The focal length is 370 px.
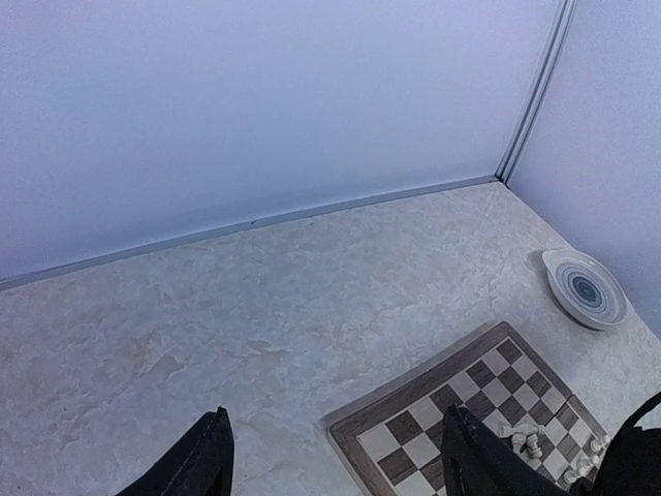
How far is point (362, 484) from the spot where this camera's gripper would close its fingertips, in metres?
0.262

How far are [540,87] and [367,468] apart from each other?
2.714 ft

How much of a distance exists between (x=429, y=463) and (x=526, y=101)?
78.2 centimetres

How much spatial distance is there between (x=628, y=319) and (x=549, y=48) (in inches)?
23.42

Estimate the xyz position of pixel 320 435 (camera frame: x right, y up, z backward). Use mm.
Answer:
(-11, -193, -344)

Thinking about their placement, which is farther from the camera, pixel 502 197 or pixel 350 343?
pixel 502 197

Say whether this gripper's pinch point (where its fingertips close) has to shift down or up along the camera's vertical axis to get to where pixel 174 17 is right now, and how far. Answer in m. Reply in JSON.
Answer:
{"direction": "up", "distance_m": 0.314}

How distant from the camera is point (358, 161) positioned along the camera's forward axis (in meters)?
0.624

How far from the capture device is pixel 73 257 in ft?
1.511

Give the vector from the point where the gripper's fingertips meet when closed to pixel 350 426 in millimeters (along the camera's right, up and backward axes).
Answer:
(17, -124, -237)

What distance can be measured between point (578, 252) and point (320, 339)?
539 mm

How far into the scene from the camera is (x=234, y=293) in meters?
0.461

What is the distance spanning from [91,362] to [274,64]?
1.431ft

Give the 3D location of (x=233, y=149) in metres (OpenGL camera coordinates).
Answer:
(-0.138, 0.140, -0.492)

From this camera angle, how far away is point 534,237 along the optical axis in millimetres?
665

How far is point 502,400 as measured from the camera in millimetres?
367

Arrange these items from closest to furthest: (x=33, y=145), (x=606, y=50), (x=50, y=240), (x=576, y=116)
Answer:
1. (x=33, y=145)
2. (x=50, y=240)
3. (x=606, y=50)
4. (x=576, y=116)

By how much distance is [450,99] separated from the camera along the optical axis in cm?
62.1

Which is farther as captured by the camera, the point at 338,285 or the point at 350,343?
the point at 338,285

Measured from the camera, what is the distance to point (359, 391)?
0.388 metres

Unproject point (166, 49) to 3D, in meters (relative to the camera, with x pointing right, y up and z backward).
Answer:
(-0.192, 0.232, -0.352)

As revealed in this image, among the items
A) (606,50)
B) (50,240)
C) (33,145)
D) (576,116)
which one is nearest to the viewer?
(33,145)

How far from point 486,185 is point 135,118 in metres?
0.719

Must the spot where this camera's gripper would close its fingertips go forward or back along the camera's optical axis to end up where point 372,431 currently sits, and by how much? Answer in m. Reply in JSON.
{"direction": "forward", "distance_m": 0.236}

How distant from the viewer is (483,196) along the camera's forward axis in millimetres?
742

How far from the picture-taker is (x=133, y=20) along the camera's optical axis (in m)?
0.308
